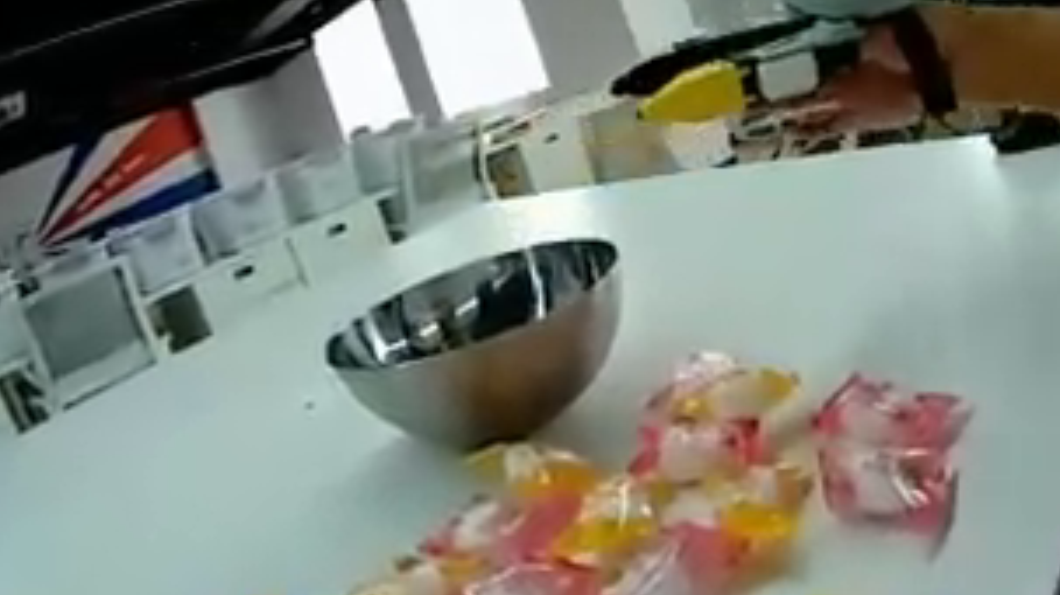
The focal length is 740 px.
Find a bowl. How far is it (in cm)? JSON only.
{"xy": [467, 358], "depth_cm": 37.9}
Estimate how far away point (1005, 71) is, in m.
0.36
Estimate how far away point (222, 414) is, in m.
0.71
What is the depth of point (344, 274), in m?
1.29
